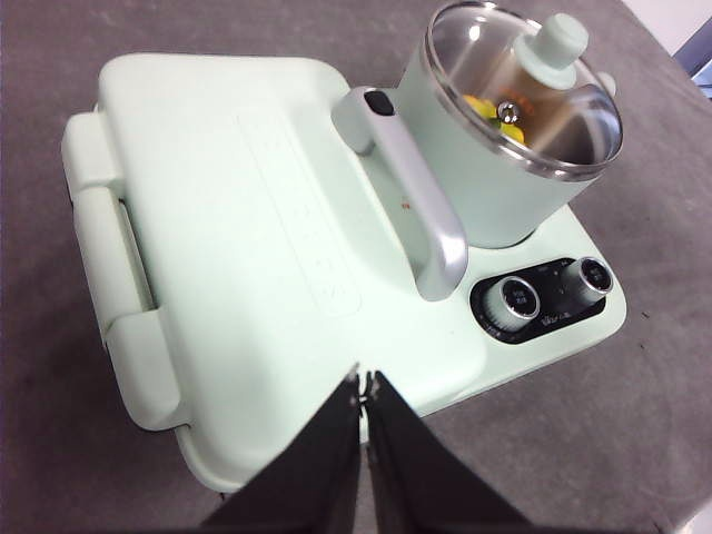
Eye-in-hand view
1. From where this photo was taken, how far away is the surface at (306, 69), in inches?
14.2 in
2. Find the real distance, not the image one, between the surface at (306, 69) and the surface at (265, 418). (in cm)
24.8 cm
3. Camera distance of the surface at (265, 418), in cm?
22.7 cm
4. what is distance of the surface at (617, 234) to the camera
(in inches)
21.7 in
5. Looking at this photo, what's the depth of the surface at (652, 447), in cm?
41.7 cm
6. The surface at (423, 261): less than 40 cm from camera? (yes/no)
yes
